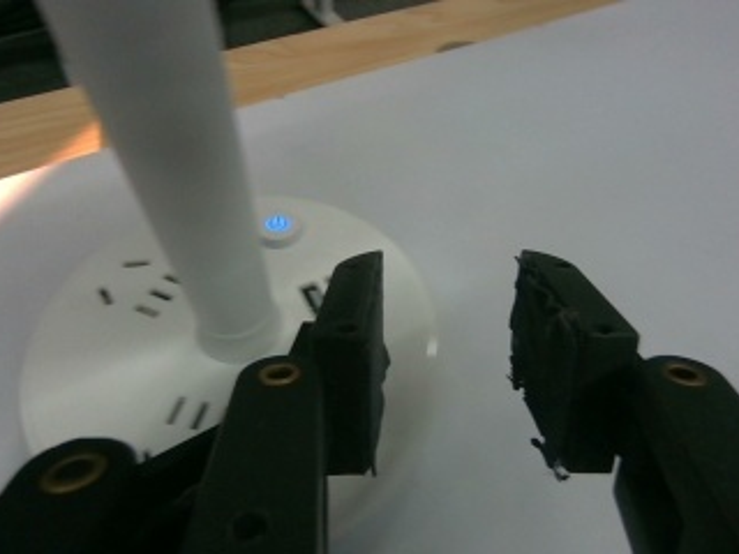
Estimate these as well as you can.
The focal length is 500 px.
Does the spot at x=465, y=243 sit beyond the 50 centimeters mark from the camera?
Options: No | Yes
No
